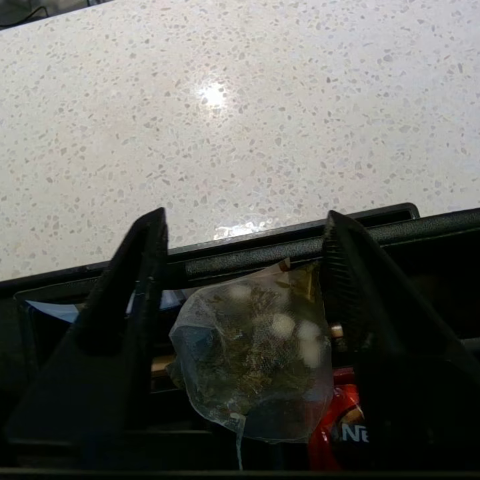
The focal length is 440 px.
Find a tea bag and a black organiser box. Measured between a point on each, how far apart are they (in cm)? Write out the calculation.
Tea bag: at (253, 353), depth ≈ 12.2 cm
Black organiser box: at (449, 223), depth ≈ 13.1 cm
Gap in the image plane ≈ 7.1 cm
Depth gap = 13.1 − 12.2 = 0.9 cm
Straight-line distance = √(gap in the image plane² + depth gap²) = √(7.1² + 0.9²) = 7.2 cm
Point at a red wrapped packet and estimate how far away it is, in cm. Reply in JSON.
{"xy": [339, 426], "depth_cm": 16.8}
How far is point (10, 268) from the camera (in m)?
0.262
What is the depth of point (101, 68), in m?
0.287
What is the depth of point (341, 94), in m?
0.261
